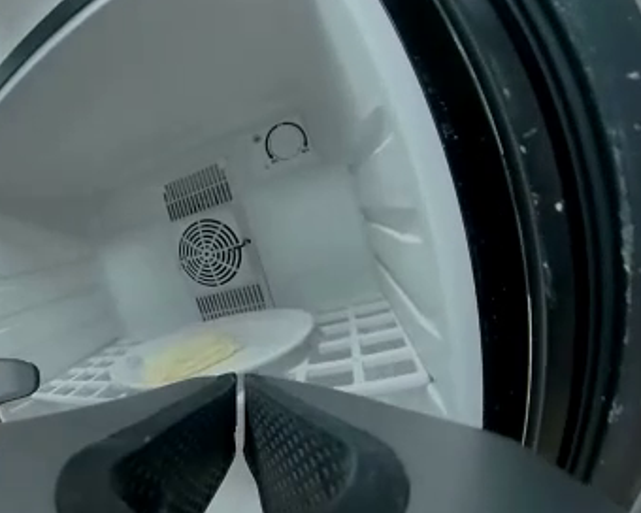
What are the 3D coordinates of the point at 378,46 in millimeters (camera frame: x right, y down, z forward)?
(25, -75, 91)

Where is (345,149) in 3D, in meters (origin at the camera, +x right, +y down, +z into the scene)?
(0.025, -0.094, 0.248)

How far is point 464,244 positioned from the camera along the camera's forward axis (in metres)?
0.097

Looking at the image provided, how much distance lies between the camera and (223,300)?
0.325 metres

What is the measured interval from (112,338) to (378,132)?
395 millimetres

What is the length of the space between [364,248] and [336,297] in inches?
2.42

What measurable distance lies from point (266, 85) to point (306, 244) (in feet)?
0.540

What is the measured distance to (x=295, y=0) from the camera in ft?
0.429

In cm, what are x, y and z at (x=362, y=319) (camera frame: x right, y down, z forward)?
(3.6, 5.2, 24.1)

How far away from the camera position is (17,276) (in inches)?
7.59

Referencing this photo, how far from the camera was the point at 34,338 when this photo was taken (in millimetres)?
200

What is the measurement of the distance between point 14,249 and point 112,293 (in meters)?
0.152

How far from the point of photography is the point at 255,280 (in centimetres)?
31.9

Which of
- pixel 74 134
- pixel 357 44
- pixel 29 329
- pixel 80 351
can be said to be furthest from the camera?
pixel 80 351

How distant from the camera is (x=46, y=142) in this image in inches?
6.08

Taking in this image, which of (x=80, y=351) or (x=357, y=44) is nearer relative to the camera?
(x=357, y=44)

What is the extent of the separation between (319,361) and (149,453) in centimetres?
14.4

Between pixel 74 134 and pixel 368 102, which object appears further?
pixel 74 134

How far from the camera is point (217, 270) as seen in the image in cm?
31.1

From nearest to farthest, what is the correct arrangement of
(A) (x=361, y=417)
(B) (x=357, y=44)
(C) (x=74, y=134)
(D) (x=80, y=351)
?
1. (A) (x=361, y=417)
2. (B) (x=357, y=44)
3. (C) (x=74, y=134)
4. (D) (x=80, y=351)

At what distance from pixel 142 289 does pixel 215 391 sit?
0.317 meters

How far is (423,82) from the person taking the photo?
0.087 metres

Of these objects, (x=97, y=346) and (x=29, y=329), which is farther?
(x=97, y=346)
